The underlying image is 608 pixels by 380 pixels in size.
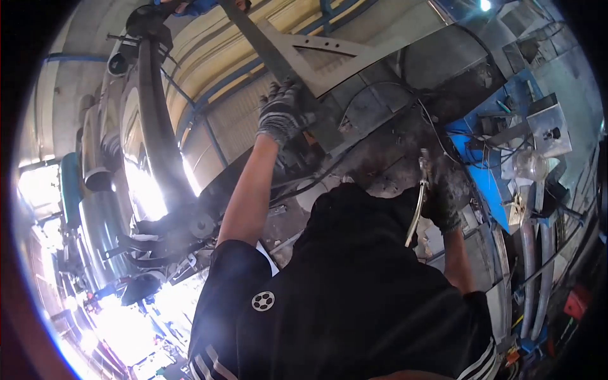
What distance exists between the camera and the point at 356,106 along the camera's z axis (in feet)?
4.121

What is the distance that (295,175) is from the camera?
1477mm

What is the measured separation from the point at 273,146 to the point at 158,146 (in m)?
0.579

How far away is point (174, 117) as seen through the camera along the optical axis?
0.928 m

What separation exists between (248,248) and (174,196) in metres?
0.401

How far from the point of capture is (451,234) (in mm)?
389

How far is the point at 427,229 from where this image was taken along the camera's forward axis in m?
1.255

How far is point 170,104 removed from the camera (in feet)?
2.983

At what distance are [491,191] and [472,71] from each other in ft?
2.938

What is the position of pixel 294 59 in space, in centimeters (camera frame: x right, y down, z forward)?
(-6.1, -35.0, 45.6)

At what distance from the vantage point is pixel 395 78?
1108mm

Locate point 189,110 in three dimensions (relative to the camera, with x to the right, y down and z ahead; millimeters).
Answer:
(-866, -507, 1055)

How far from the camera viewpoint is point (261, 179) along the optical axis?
36.8 cm

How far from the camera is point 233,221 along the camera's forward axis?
0.336 metres

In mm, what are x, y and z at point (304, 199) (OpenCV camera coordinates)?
(-90, 118, 1528)

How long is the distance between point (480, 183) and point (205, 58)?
116.75 inches

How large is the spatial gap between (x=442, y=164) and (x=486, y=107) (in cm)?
63.2

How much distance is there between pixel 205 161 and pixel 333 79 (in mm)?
1158
